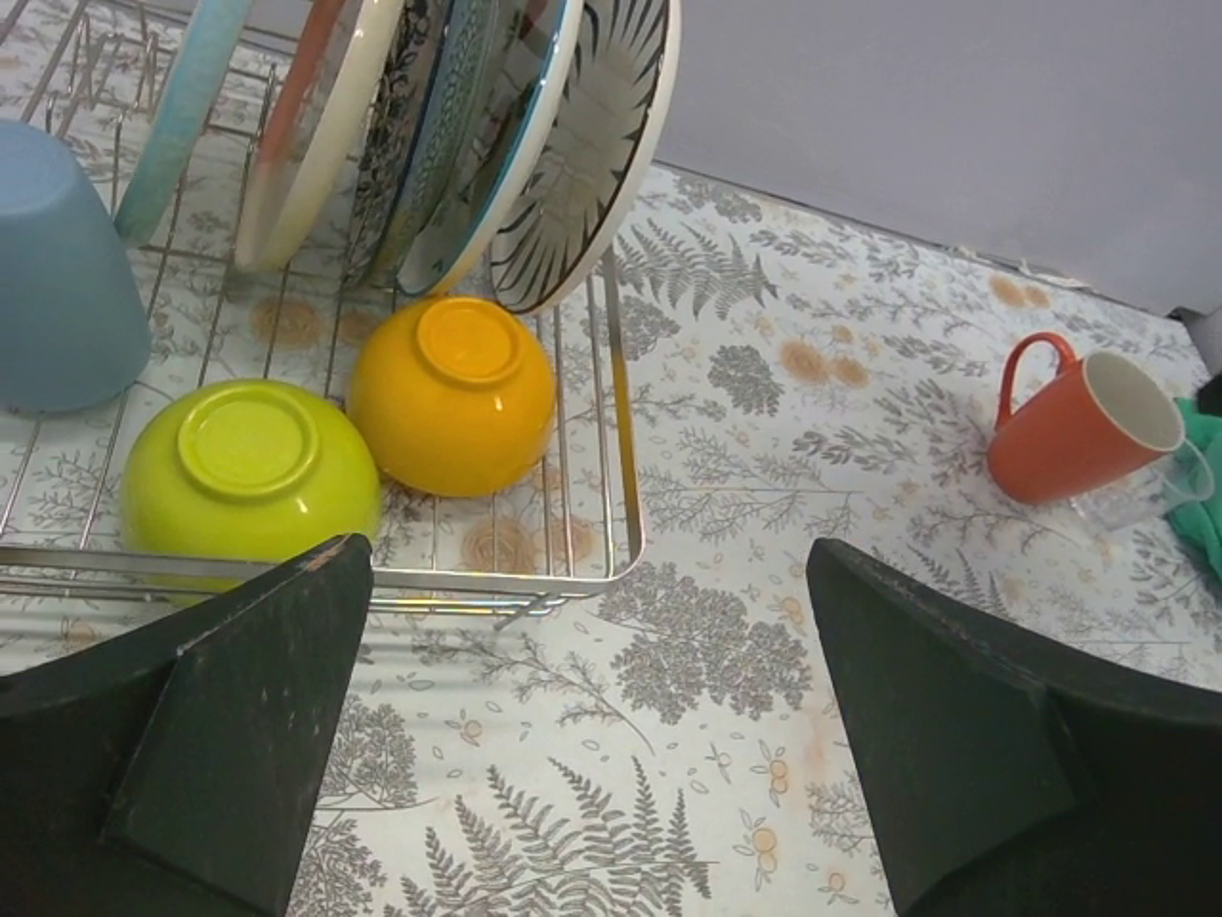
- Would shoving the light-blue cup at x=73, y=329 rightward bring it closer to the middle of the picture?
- yes
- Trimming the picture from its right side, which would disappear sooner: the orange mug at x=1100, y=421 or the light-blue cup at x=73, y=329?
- the orange mug
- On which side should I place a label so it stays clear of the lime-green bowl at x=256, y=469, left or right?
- right
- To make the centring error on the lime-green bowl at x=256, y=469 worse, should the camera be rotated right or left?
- right
